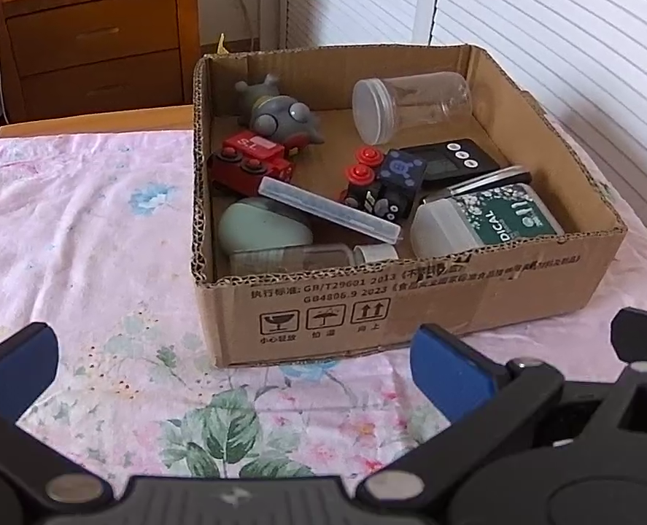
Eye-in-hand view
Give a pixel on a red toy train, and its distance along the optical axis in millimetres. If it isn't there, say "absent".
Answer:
column 249, row 165, 349 millimeters
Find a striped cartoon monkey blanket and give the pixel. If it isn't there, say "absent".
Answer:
absent
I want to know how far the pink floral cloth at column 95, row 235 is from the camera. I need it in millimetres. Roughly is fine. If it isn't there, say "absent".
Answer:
365
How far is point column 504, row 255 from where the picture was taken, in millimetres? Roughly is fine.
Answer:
275
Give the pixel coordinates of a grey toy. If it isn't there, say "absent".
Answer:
column 277, row 111
